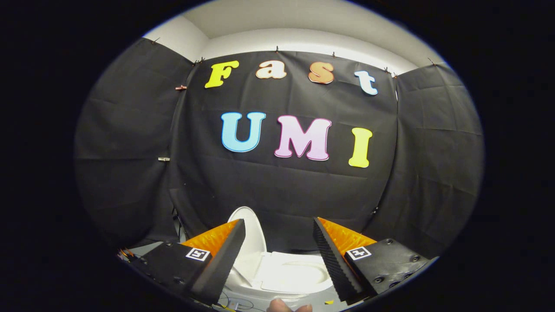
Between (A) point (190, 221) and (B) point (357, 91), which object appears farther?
(A) point (190, 221)

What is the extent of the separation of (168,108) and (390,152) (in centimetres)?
192.5

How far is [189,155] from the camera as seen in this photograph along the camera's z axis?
1.035 metres

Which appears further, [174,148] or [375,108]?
[174,148]

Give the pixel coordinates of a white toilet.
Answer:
(286, 272)

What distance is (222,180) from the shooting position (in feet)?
3.377

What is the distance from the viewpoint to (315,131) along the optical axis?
0.923m

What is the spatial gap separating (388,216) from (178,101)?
2189 millimetres

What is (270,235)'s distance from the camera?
1.040 metres

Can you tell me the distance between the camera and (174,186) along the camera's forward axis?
101.0 centimetres

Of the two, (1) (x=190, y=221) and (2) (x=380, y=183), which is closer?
(2) (x=380, y=183)

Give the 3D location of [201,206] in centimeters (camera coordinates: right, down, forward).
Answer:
(-75.1, 51.6, 108.7)

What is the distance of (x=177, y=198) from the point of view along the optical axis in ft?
3.345

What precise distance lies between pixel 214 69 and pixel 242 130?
32.02 inches

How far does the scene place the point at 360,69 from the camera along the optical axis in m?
0.801

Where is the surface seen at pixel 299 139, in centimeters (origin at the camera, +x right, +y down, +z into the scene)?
(12.5, -14.6, 94.1)

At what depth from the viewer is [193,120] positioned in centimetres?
100.2

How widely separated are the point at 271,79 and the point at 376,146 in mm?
1003
